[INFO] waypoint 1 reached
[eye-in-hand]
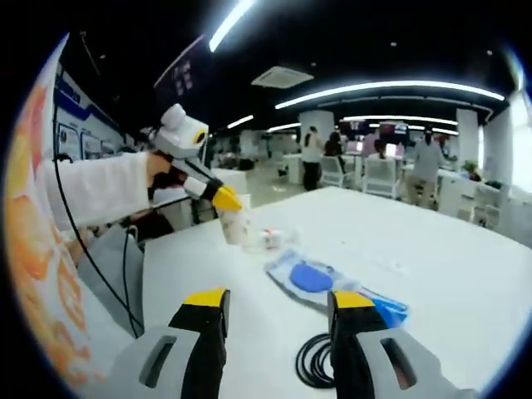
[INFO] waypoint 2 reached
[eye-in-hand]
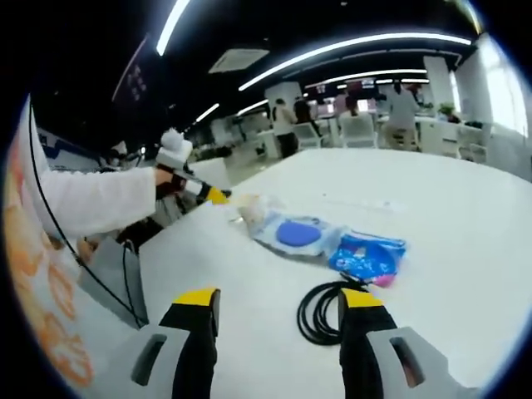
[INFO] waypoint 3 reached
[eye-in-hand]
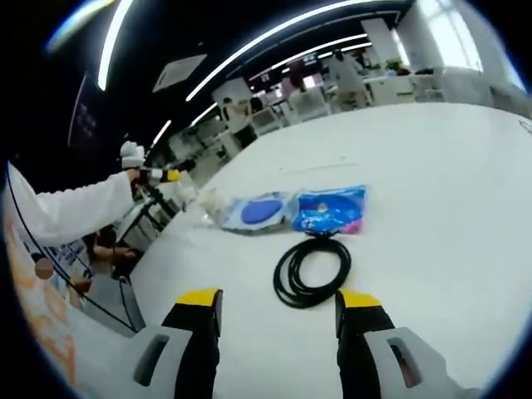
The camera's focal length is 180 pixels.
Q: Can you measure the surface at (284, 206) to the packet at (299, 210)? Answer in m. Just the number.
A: 0.057
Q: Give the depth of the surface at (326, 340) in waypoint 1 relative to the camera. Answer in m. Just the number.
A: 0.231
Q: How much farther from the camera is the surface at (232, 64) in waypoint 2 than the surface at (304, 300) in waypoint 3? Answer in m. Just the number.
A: 2.209
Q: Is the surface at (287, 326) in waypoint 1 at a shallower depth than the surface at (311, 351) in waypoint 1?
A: No.
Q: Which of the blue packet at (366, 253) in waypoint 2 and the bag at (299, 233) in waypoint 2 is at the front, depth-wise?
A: blue packet
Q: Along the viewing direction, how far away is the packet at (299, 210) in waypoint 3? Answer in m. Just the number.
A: 0.324
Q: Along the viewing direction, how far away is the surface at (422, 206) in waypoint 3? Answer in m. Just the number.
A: 0.212
